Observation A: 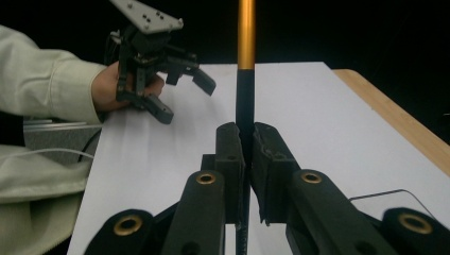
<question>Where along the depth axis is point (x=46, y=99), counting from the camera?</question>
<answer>From the viewpoint of this photo, point (x=46, y=99) is 32.0 centimetres away.</answer>
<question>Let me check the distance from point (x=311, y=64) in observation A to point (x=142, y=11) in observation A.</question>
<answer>Between point (x=311, y=64) in observation A and point (x=142, y=11) in observation A, the distance is 44.1 centimetres.</answer>
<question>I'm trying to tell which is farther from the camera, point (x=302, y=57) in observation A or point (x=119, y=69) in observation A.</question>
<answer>In terms of distance to the camera, between point (x=302, y=57) in observation A and point (x=119, y=69) in observation A the larger belongs to point (x=302, y=57) in observation A.</answer>
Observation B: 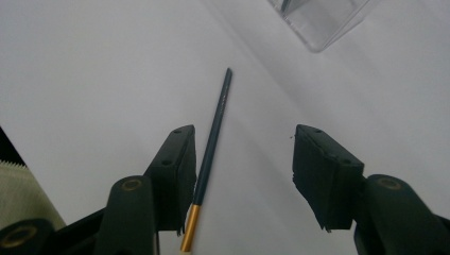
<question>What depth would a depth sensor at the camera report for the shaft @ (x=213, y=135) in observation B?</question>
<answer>The camera depth at the shaft @ (x=213, y=135) in observation B is 18.4 centimetres.</answer>
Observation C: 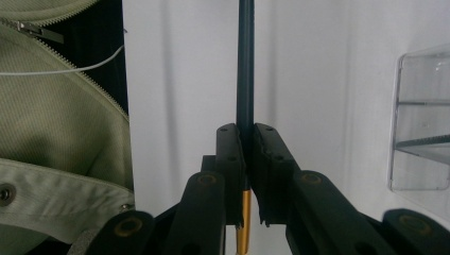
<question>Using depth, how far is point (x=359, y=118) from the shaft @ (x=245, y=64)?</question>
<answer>The estimated distance from the shaft @ (x=245, y=64) to point (x=359, y=118) is 17.2 centimetres.</answer>
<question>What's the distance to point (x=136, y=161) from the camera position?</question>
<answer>Relative to the camera, point (x=136, y=161) sits at a depth of 20.9 centimetres.</answer>
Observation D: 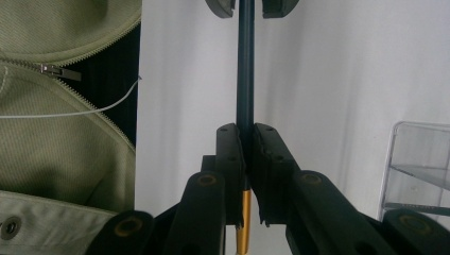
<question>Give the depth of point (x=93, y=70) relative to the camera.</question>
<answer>In this image, the depth of point (x=93, y=70) is roughly 22.3 centimetres.</answer>
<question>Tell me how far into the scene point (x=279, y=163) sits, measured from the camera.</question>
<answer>The image puts point (x=279, y=163) at a depth of 7.2 centimetres.</answer>
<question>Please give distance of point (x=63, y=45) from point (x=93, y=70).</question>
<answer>From point (x=63, y=45) to point (x=93, y=70) it is 3.1 centimetres.</answer>
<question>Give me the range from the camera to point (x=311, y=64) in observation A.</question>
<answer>The camera depth at point (x=311, y=64) in observation A is 58.1 centimetres.</answer>
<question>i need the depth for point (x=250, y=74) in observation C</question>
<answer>The image puts point (x=250, y=74) in observation C at a depth of 8.4 centimetres.</answer>
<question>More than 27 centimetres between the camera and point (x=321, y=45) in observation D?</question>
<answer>no</answer>
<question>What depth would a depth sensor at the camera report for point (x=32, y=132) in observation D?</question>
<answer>The camera sees point (x=32, y=132) in observation D at a depth of 19.1 centimetres.</answer>
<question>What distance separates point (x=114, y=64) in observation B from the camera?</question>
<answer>The camera is separated from point (x=114, y=64) in observation B by 19.3 centimetres.</answer>
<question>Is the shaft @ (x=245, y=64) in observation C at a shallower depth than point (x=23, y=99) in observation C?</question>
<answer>yes</answer>
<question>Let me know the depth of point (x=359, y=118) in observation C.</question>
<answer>The z-distance from the camera to point (x=359, y=118) in observation C is 20.9 centimetres.</answer>
